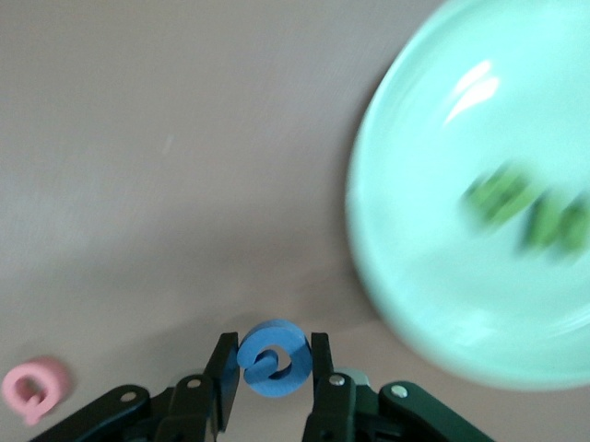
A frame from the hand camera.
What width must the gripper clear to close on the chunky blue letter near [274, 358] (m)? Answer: 0.029m, roughly.
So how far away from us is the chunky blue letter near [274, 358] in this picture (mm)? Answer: Estimated at 149mm.
